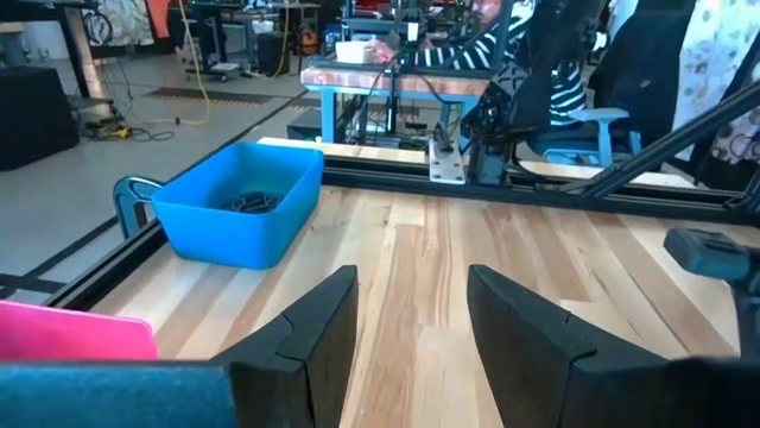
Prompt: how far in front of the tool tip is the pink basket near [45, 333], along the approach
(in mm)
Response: 99 mm.

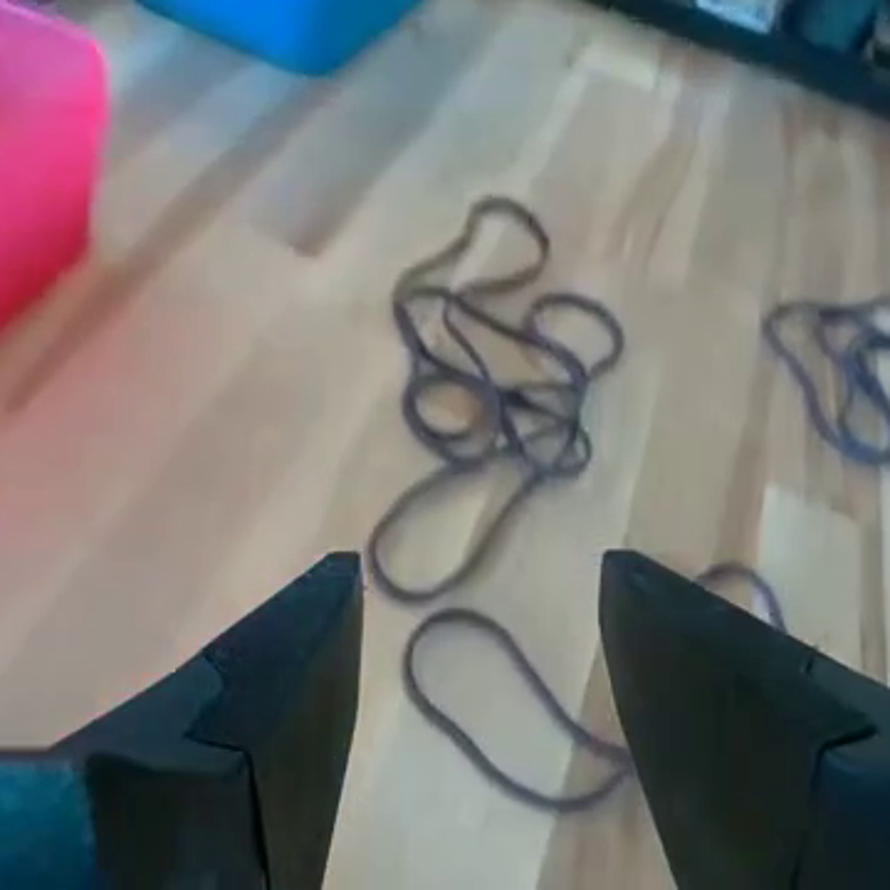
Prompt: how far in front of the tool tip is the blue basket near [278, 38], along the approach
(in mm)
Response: 313 mm.

